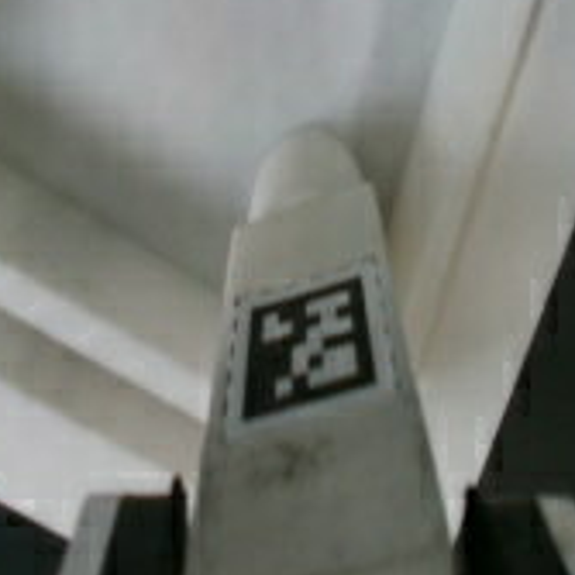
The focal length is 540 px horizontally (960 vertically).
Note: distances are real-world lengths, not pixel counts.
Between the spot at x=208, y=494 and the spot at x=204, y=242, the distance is 8.1 centimeters.
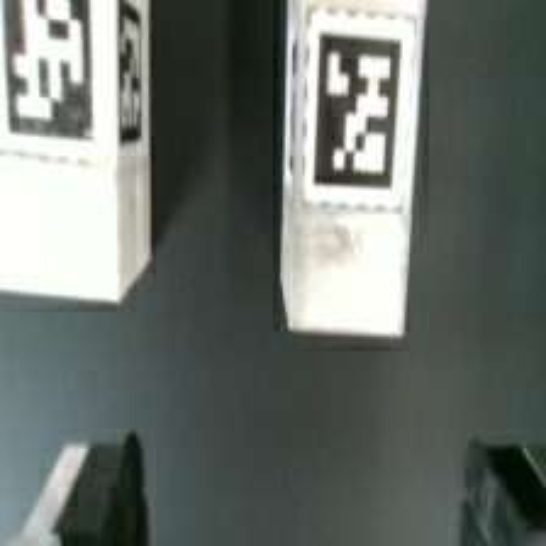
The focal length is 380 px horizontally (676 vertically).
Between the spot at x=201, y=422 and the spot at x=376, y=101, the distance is 8.3 centimeters.
